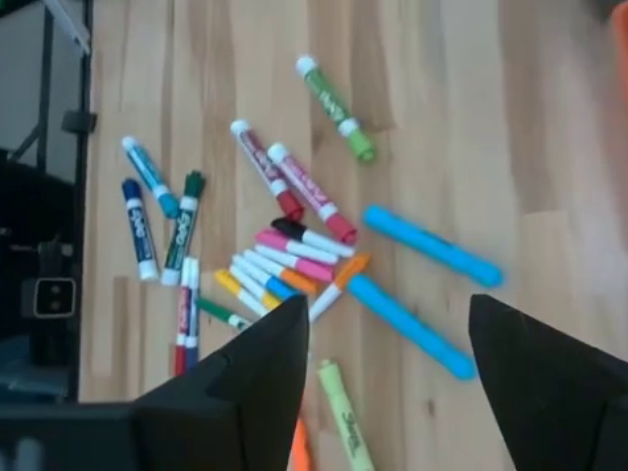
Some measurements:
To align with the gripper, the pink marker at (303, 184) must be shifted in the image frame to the right.
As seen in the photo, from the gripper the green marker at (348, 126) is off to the left.
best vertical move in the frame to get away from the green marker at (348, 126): down
